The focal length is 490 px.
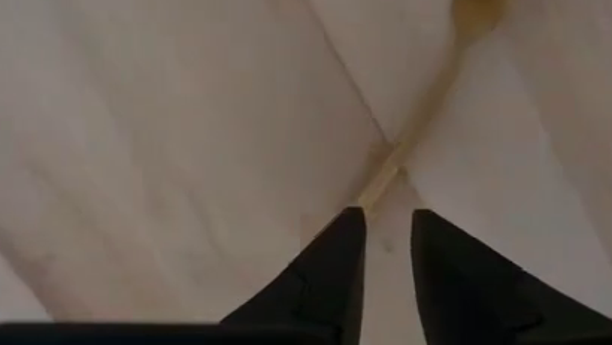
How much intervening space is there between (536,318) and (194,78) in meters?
0.13

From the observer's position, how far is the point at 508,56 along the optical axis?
14.8 cm

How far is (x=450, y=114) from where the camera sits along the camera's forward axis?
6.07 inches

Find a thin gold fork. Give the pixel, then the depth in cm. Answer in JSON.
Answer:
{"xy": [467, 45], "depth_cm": 14.8}

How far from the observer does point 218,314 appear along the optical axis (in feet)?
0.59

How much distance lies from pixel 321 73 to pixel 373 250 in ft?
0.21

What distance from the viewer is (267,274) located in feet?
0.57

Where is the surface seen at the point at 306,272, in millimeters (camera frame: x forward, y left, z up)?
(74, 0, -15)

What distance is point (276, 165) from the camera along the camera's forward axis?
0.541 ft

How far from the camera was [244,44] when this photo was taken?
0.512 feet

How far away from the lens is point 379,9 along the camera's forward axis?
149 mm

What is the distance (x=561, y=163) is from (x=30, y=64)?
179 mm

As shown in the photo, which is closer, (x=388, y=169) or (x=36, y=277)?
(x=388, y=169)

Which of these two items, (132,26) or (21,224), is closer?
(132,26)

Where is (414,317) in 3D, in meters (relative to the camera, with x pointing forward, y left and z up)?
(0.174, -0.039, -0.052)

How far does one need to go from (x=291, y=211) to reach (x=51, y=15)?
0.10 m

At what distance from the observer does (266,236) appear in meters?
0.17
